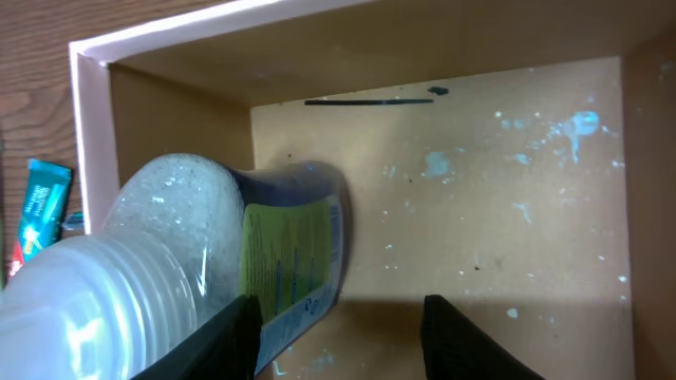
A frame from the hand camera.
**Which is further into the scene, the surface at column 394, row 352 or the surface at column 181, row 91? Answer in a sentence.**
In this photo, of the surface at column 394, row 352 and the surface at column 181, row 91, the more distant one is the surface at column 394, row 352.

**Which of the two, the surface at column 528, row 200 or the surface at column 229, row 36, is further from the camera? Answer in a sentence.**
As for the surface at column 528, row 200 and the surface at column 229, row 36, the farther away is the surface at column 528, row 200.

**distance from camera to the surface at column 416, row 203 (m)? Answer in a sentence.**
The camera sees the surface at column 416, row 203 at a depth of 0.178 m.

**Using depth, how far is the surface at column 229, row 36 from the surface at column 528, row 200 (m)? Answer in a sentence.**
Taking depth into account, the surface at column 229, row 36 and the surface at column 528, row 200 are 0.147 m apart.

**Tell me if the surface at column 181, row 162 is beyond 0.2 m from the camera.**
no

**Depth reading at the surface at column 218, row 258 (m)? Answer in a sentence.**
The camera is separated from the surface at column 218, row 258 by 0.090 m.

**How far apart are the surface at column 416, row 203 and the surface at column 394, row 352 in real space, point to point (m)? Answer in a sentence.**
The direct distance between the surface at column 416, row 203 and the surface at column 394, row 352 works out to 0.082 m.

